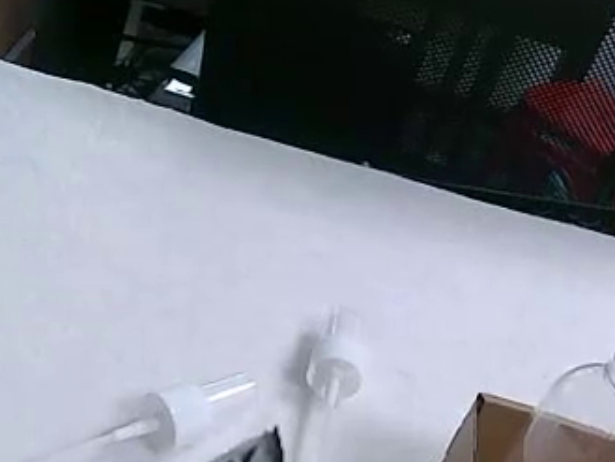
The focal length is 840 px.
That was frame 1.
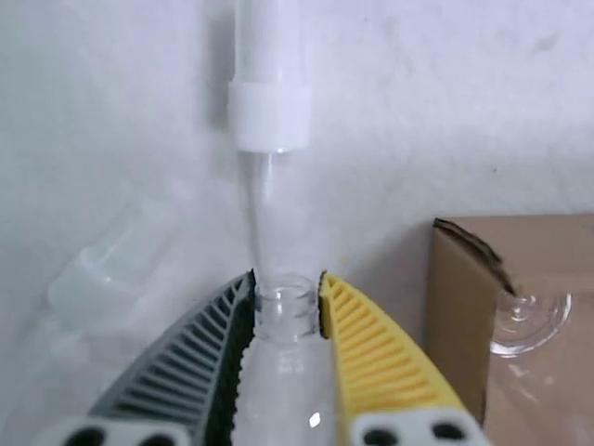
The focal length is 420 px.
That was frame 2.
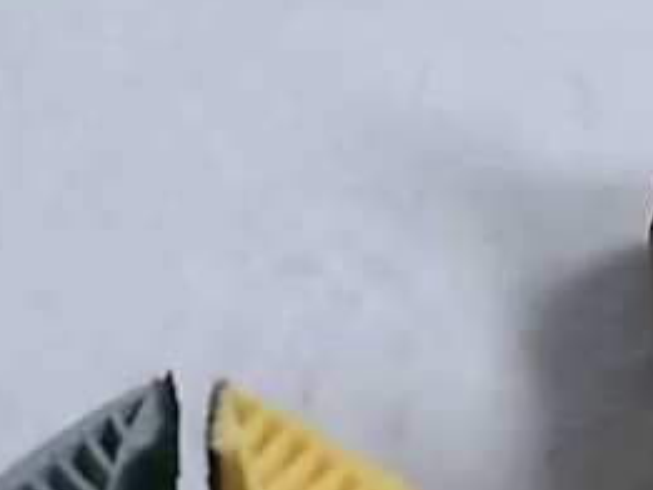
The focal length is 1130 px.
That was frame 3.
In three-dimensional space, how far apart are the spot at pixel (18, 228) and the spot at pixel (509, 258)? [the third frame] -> Approx. 4.9 inches
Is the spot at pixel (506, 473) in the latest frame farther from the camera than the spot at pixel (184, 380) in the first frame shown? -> No
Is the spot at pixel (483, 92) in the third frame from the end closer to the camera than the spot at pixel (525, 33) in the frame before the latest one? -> No
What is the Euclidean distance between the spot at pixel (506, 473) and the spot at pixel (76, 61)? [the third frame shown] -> Approx. 7.0 inches
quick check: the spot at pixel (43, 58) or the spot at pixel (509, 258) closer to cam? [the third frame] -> The spot at pixel (509, 258)
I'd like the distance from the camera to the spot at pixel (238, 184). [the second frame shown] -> Approx. 5.5 inches
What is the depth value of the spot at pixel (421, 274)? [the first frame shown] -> Approx. 18.0 inches
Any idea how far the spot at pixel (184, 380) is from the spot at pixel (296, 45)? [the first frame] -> Approx. 14.1 inches
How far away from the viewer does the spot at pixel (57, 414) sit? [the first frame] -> Approx. 12.6 inches
